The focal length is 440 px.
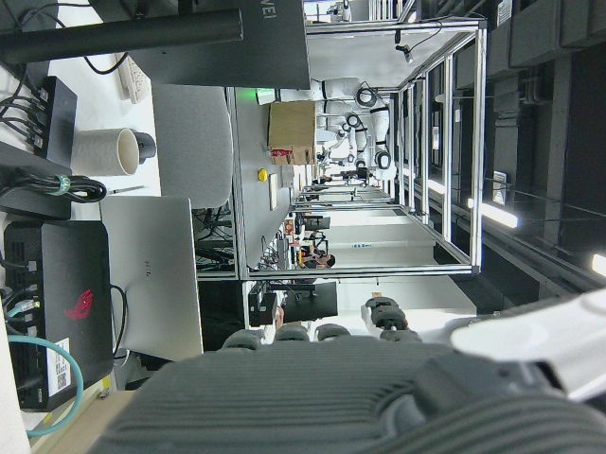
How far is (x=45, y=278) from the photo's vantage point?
65.0 cm

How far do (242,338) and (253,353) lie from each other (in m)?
0.032

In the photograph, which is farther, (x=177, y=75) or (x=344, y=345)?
(x=177, y=75)

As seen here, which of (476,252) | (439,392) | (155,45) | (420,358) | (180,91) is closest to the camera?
(439,392)

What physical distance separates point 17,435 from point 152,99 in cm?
88.7

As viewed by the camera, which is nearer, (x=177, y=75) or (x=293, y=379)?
(x=293, y=379)

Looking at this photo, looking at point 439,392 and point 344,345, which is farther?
point 344,345

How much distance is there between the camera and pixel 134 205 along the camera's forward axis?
857 mm

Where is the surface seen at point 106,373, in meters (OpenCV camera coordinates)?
(-0.346, 0.251, 0.768)

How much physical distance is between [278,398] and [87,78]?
90.7cm

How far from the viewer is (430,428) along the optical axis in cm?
6.9

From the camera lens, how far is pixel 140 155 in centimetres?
87.7

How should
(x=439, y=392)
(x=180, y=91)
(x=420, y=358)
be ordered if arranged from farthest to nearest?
(x=180, y=91)
(x=420, y=358)
(x=439, y=392)

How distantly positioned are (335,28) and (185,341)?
1565 millimetres

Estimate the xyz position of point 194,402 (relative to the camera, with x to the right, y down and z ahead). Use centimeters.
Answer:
(-2.4, 3.7, 9.5)

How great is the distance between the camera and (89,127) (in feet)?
2.700

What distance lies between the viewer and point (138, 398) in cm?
9.9

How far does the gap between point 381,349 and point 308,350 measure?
0.018 meters

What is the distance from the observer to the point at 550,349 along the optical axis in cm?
14.5

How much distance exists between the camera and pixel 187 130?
1217 millimetres

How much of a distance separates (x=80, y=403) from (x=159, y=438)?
73.8 centimetres

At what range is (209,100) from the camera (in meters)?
1.188

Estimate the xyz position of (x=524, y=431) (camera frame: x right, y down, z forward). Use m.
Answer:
(0.033, 0.030, 0.066)
